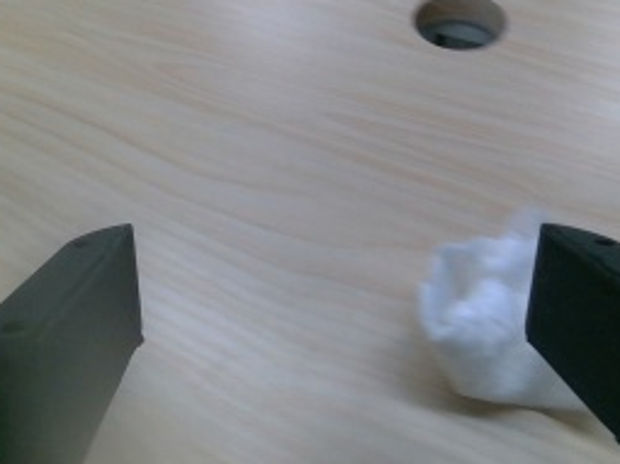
If you measured straight from point (482, 100) to point (611, 283) with a ruler, what would you get? Reply in plain English.
Answer:
Roughly 0.194 meters in a straight line.
I want to know how far point (86, 338) is from the camera. Reply in plain English.
Answer:
0.075 meters from the camera.
how far away is point (611, 283) from the camera in this shot
Reply in plain English.
Answer:
About 0.081 meters.
